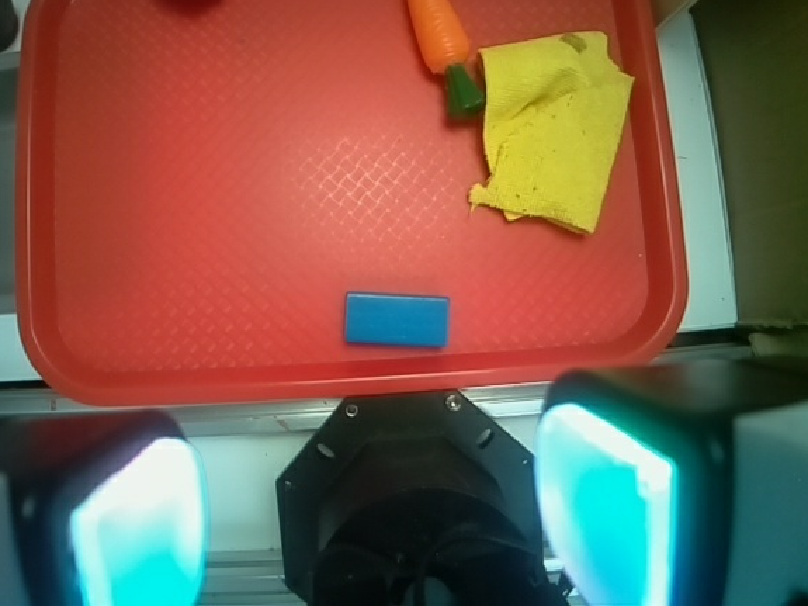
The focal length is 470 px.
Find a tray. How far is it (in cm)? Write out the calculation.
Location: (33, 213)
Endpoints: (15, 176), (671, 147)
Size in the image = √((671 − 15)² + (176 − 147)²) = 657 px
Actual size ≈ 41.3 cm
Distance from the camera = focal length × actual size ÷ size in the image = 470 × 41.3 ÷ 657 = 29.5 cm
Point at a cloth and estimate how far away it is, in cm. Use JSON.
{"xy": [552, 135], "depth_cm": 27.9}
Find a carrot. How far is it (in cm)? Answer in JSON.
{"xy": [436, 16], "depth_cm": 27.7}
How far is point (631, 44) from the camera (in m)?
0.290
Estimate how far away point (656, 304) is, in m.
0.283
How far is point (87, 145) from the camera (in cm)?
29.1
